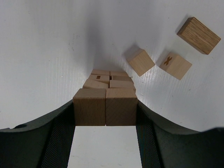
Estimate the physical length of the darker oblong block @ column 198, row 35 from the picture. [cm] 6.1 centimetres.
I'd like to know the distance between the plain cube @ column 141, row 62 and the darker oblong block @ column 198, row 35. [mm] 100 millimetres.
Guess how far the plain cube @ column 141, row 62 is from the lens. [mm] 204 millimetres.
